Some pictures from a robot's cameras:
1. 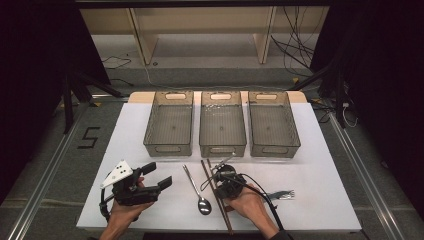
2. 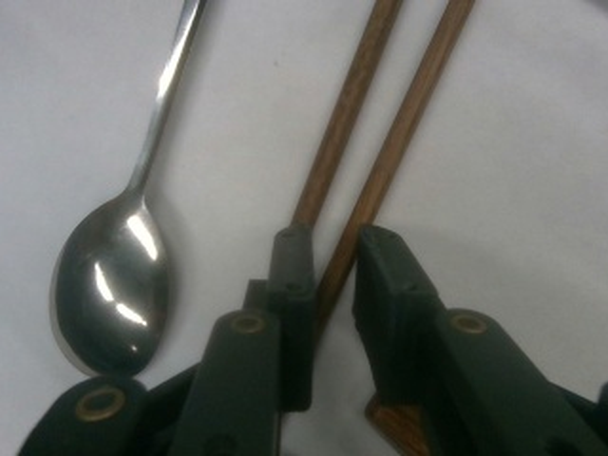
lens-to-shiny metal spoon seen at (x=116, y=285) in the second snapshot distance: 114 millimeters.
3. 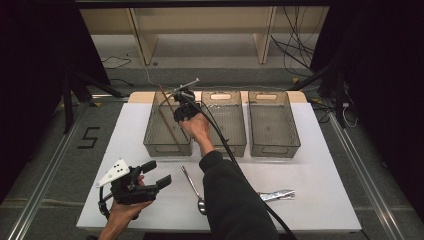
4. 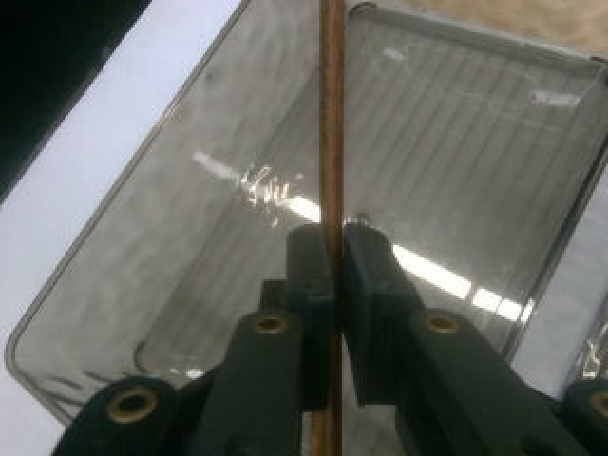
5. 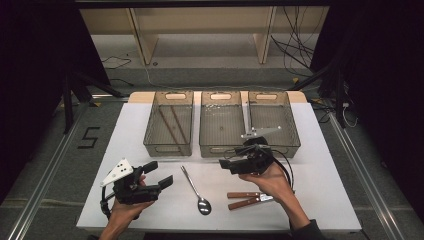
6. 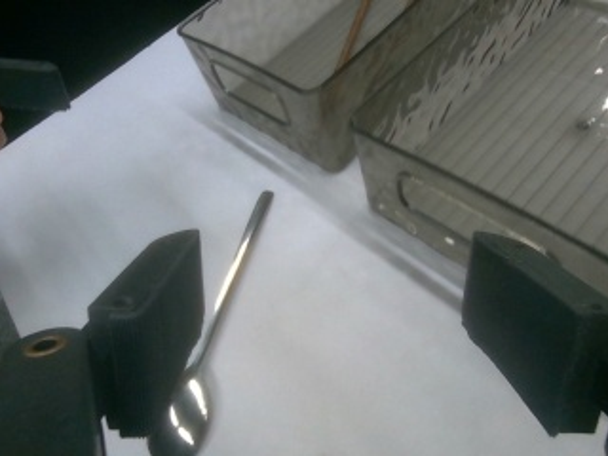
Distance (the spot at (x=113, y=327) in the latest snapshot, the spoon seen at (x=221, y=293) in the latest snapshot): 210 millimeters.
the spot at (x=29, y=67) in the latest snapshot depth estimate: 215 millimeters.
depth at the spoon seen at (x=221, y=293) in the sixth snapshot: 269 millimeters.
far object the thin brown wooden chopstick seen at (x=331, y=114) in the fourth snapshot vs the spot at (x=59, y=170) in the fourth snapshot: The spot at (x=59, y=170) in the fourth snapshot.
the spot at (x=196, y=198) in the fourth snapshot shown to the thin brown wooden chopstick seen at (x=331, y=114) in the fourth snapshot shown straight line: 139 millimeters.
